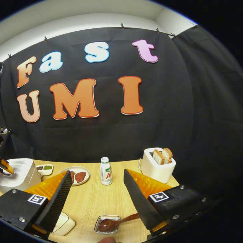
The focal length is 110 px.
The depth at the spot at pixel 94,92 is 71.8 cm.
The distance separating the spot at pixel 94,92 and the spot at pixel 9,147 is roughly 123.1 cm.
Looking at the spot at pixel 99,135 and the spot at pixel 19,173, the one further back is the spot at pixel 99,135.
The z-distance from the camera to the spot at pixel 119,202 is 36.2 cm.
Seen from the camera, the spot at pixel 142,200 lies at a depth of 7.3 cm.
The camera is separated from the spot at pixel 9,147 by 68.8 cm.
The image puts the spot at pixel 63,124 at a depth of 73.5 cm.
